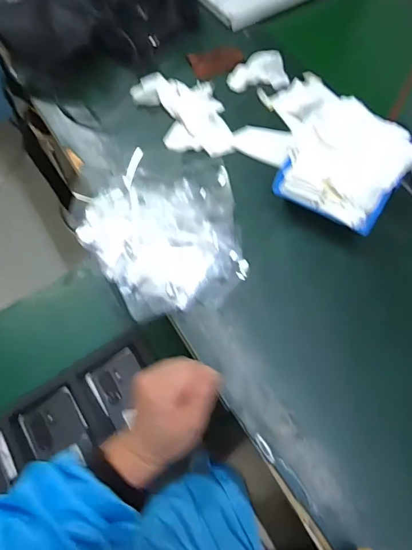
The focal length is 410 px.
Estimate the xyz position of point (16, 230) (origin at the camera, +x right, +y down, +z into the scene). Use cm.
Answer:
(-73.6, -17.3, 158.7)

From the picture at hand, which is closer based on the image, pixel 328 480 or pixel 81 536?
pixel 81 536

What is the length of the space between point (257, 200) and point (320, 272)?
6.43 inches

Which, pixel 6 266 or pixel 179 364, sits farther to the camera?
pixel 6 266

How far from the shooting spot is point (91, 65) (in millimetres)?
631

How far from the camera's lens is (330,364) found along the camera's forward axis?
0.700 metres

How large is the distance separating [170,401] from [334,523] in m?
0.467

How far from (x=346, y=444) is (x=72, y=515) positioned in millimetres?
488

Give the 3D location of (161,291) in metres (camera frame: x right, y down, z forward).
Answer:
(-0.051, 0.019, 0.473)

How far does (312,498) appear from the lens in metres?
0.679

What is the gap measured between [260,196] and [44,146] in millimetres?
389

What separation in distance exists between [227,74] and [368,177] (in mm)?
296

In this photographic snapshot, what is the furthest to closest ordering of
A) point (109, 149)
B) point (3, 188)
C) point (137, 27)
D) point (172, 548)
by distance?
1. point (3, 188)
2. point (137, 27)
3. point (109, 149)
4. point (172, 548)

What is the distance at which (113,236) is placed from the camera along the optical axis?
0.513 m

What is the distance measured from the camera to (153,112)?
2.028 feet

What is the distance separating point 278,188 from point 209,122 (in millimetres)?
183

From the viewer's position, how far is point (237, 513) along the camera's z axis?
0.524 m

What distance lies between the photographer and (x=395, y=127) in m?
0.488

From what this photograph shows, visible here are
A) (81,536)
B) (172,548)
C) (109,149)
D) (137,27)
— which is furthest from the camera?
(137,27)

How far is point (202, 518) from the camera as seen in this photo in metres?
0.523

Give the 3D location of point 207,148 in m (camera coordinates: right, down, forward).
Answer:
(0.002, -0.179, 0.577)

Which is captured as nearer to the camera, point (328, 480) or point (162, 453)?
point (162, 453)

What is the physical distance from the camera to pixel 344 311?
0.675 meters
